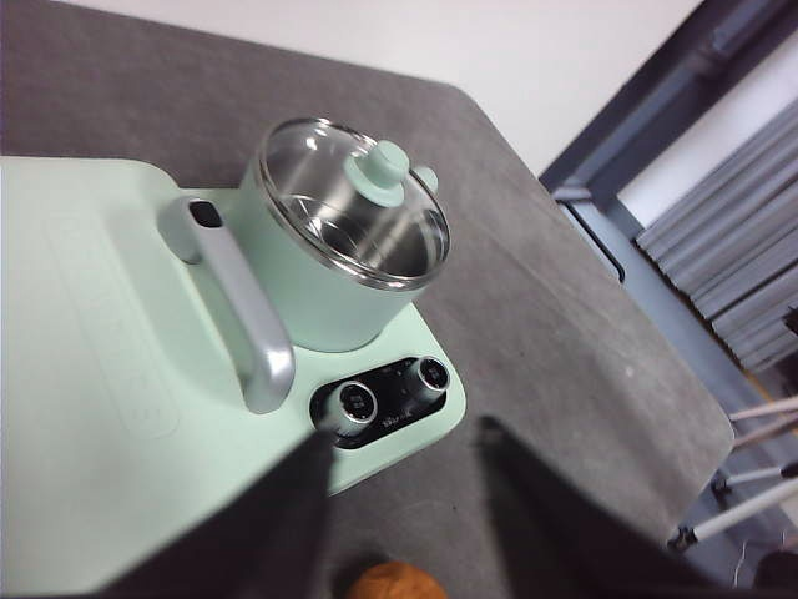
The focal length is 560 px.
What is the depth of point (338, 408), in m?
0.374
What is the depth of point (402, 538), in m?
0.431
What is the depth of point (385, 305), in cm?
39.6
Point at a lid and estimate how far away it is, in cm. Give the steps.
Location: (344, 192)
Edge pixels: (260, 150), (447, 250)
Span in the image = √((447 - 260)² + (250 - 150)²) = 212 px
Actual span ≈ 15.2 cm
Distance from the camera = focal length × actual span / span in the image = 560 × 15.2 / 212 = 40.2 cm
